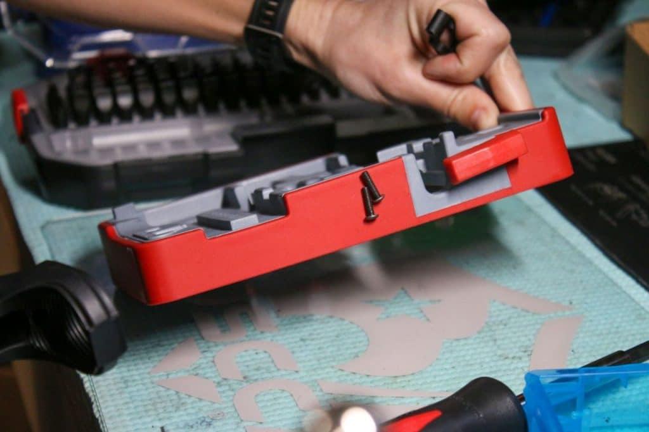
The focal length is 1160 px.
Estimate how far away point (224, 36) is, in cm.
68.7
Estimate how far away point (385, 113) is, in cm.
74.2
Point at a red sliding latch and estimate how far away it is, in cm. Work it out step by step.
Position in the image: (485, 156)
Endpoints: (447, 173), (524, 139)
Apparent size = sqrt((524 - 447)^2 + (173 - 139)^2) = 84 px
Physical size: about 3.9 cm
Distance = focal length * physical size / apparent size = 1160 * 3.9 / 84 = 53.9 cm
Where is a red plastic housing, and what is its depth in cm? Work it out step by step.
Position in the image: (326, 218)
Endpoints: (115, 280), (563, 147)
Apparent size = sqrt((563 - 115)^2 + (280 - 147)^2) = 467 px
Physical size: about 21.3 cm
Distance = focal length * physical size / apparent size = 1160 * 21.3 / 467 = 52.9 cm
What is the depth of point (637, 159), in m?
0.727
